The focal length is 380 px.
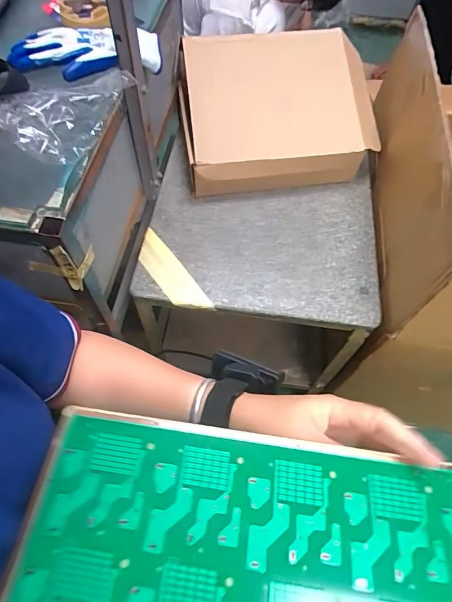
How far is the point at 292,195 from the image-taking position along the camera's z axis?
0.730 m

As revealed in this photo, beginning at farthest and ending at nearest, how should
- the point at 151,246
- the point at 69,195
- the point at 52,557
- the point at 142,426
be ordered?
the point at 151,246 > the point at 69,195 > the point at 142,426 > the point at 52,557

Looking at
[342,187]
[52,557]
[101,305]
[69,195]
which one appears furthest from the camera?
[342,187]

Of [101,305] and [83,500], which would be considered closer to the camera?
[83,500]

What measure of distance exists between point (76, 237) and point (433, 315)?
0.502 metres

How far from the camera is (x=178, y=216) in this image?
69.3 centimetres

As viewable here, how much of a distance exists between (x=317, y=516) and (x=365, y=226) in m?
0.558

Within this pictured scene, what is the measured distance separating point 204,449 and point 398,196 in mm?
623

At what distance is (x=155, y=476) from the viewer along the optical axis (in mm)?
248

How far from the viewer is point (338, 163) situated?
682 mm

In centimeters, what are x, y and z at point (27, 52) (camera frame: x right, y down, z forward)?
(-26.3, -33.0, 48.9)

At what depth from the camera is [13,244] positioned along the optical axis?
41.2 centimetres

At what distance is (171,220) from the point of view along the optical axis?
0.690m

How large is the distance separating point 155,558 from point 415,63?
925 millimetres

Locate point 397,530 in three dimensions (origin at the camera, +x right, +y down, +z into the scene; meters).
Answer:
(0.107, 0.143, 0.240)

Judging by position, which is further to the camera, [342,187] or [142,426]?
[342,187]

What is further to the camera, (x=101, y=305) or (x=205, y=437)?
(x=101, y=305)

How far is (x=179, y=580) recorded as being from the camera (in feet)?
0.718

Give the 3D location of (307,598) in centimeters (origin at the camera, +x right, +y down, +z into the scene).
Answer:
(4.6, 17.0, 21.8)

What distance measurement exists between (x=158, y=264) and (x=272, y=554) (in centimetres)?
49.4

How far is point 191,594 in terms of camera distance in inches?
8.50

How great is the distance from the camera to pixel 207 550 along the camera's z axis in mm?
228

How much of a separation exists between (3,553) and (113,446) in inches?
3.87
